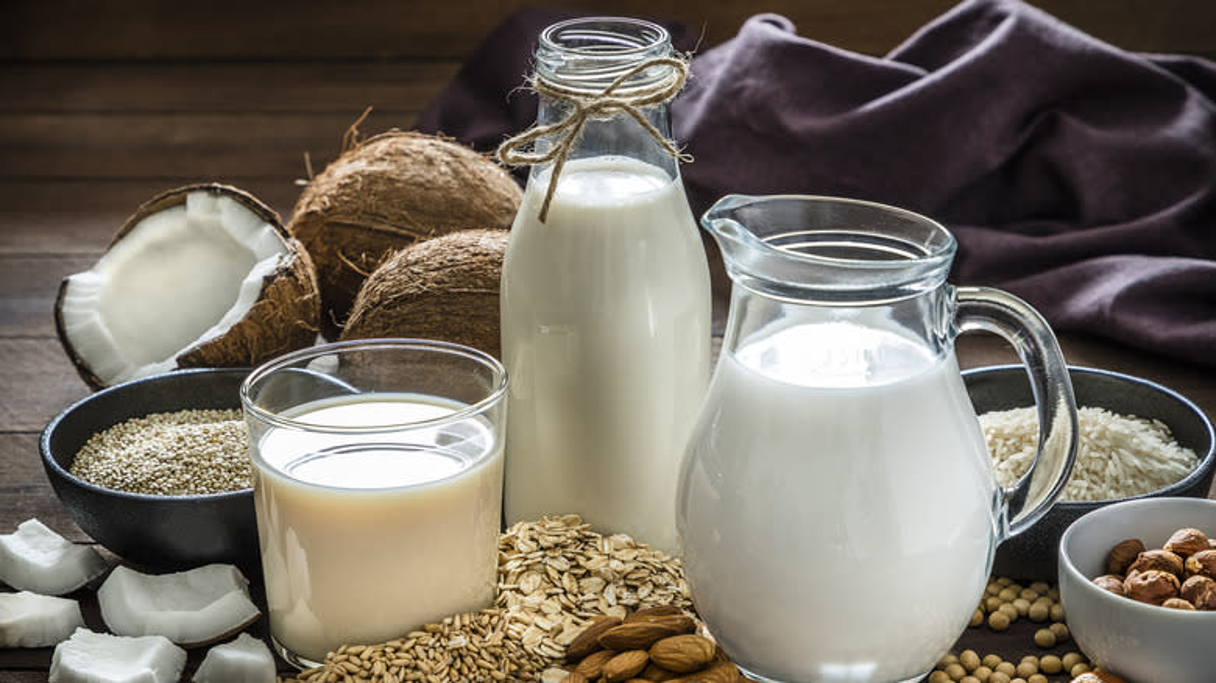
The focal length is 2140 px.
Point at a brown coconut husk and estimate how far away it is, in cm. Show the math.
Location: (261, 323)
Edges: (55, 301), (320, 295)
Size in the image = sqrt((320 - 55)^2 + (301 - 295)^2) = 265 px
Real size: about 10.9 cm
Distance = focal length * real size / size in the image = 2140 * 10.9 / 265 = 88.0 cm
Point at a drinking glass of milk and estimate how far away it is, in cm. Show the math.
Location: (374, 487)
Edges: (318, 661), (402, 340)
Size in the image = sqrt((402 - 318)^2 + (661 - 340)^2) = 332 px
Real size: about 10.8 cm
Distance = focal length * real size / size in the image = 2140 * 10.8 / 332 = 69.6 cm
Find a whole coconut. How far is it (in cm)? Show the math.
Location: (393, 206)
Edges: (306, 247), (493, 162)
Size in the image = sqrt((493 - 306)^2 + (247 - 162)^2) = 205 px
Real size: about 9.2 cm
Distance = focal length * real size / size in the image = 2140 * 9.2 / 205 = 96.0 cm
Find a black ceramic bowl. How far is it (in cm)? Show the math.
Location: (153, 513)
Edges: (89, 396), (247, 573)
Size in the image = sqrt((247 - 89)^2 + (573 - 396)^2) = 237 px
Real size: about 8.2 cm
Distance = focal length * real size / size in the image = 2140 * 8.2 / 237 = 74.0 cm
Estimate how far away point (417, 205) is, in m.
0.95
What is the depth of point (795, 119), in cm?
105.4
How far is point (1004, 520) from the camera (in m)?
0.68
